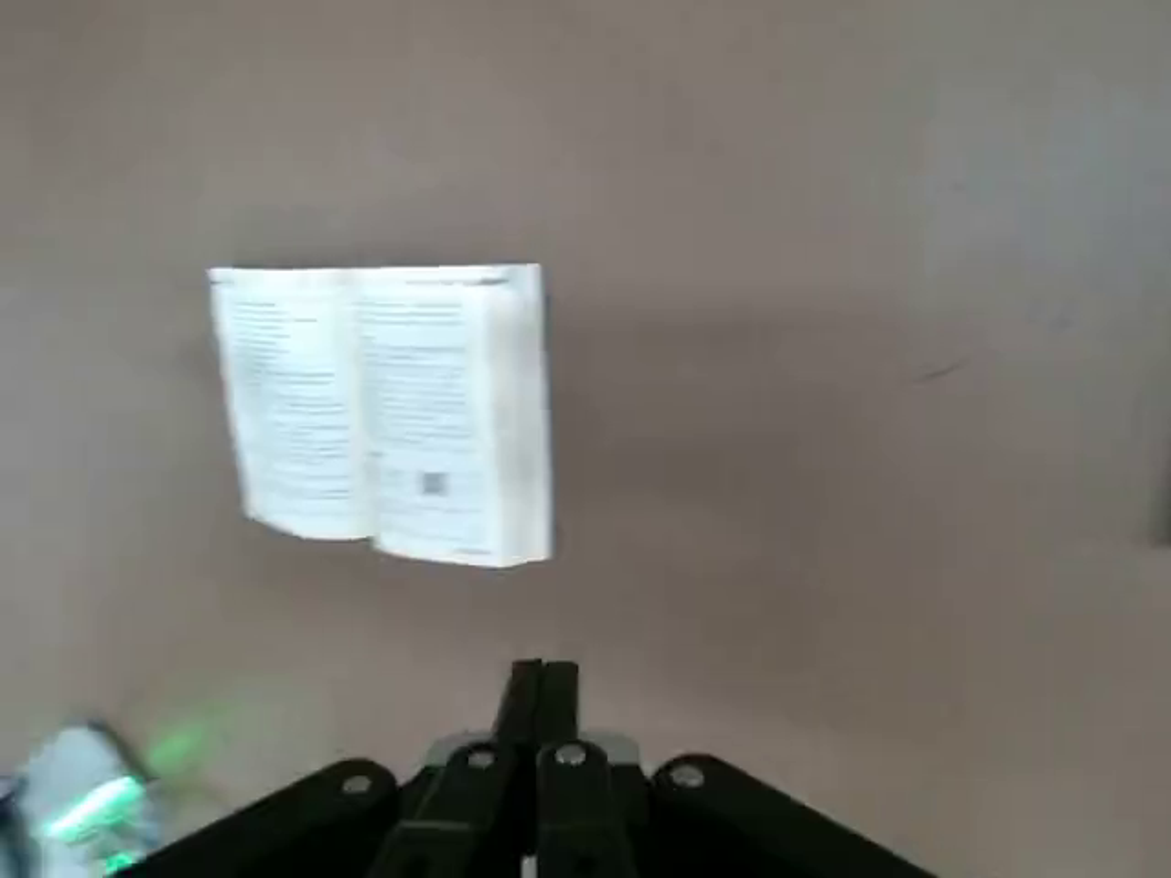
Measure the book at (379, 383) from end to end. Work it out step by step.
Actual span ≈ 23.8 cm
Edge pixels: (379, 268), (381, 550)
Span in pixels = √((381 − 379)² + (550 − 268)²) = 282 px
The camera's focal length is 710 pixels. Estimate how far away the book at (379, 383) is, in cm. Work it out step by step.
Distance = focal length × actual span ÷ span in pixels = 710 × 23.8 ÷ 282 = 59.9 cm
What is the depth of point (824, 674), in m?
0.52
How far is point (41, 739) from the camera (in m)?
1.04
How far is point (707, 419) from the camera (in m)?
0.51
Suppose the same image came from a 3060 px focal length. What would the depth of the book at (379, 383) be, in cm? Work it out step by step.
Distance = focal length × actual span ÷ span in pixels = 3060 × 23.8 ÷ 282 = 258.3 cm
